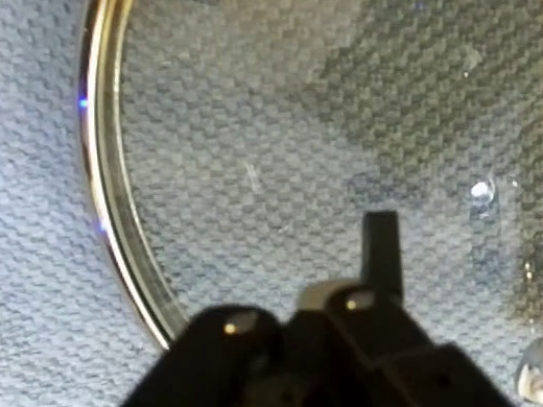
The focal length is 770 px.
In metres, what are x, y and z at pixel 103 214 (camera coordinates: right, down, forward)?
(-0.048, 0.003, 0.235)

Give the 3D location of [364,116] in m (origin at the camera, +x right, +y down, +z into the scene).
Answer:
(0.026, -0.025, 0.214)

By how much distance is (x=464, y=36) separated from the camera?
20.1 cm

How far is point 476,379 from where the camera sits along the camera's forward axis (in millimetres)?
94

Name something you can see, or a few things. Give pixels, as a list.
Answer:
- glass lid [442,89]

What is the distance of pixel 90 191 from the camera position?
9.16 inches

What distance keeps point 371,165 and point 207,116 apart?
0.049 metres

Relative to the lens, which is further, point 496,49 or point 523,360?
point 523,360

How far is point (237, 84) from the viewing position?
0.218m

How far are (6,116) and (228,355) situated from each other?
0.149 m

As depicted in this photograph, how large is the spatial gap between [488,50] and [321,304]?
0.104m

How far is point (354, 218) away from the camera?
0.226 metres

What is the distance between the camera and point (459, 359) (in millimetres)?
98

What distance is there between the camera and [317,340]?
0.122m

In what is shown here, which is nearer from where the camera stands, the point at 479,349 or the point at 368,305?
the point at 368,305

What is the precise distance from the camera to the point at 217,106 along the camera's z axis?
0.221 meters

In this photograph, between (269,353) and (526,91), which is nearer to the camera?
(269,353)

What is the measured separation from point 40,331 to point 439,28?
0.515ft
